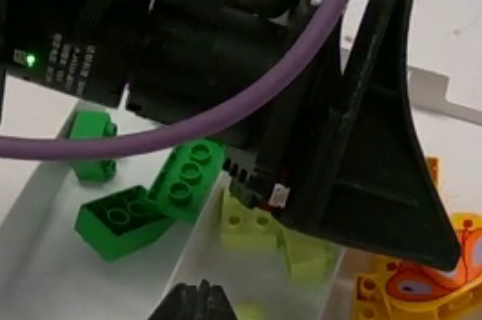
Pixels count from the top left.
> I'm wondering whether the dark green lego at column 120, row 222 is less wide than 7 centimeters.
yes
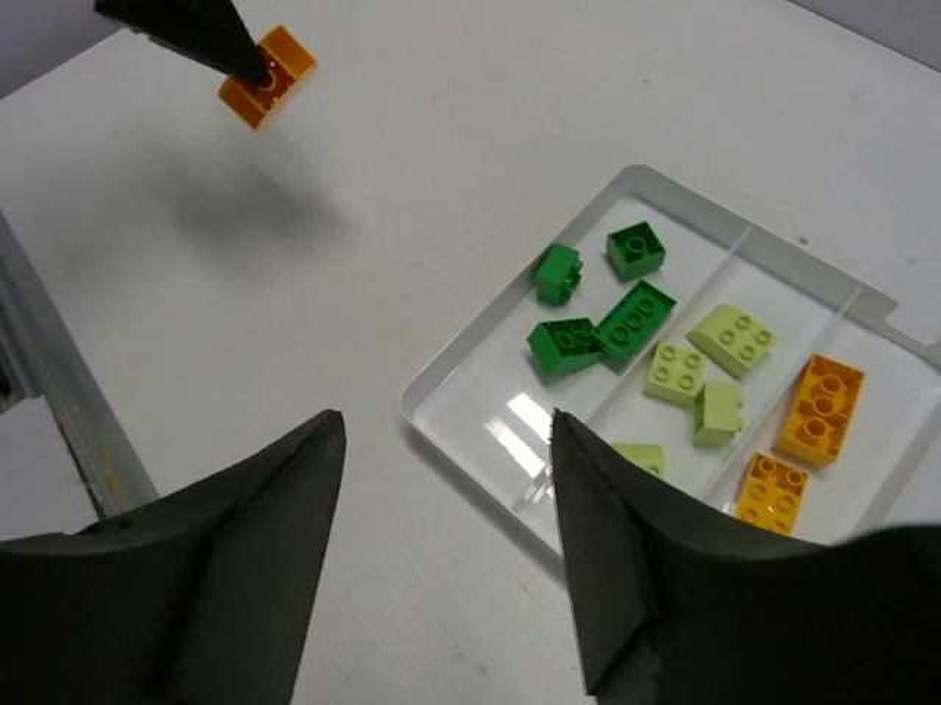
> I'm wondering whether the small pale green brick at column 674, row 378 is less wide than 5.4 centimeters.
yes
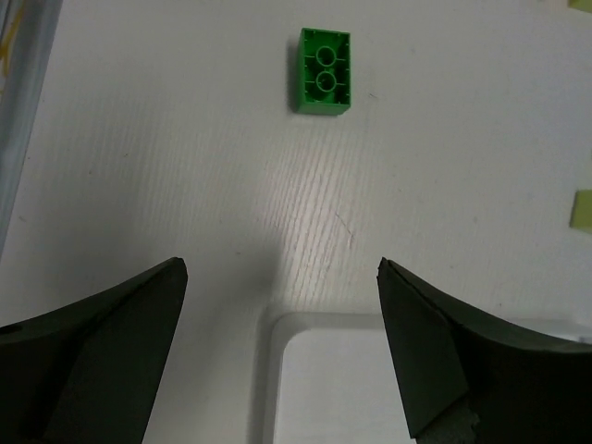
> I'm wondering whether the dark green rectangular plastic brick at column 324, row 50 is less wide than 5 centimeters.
yes
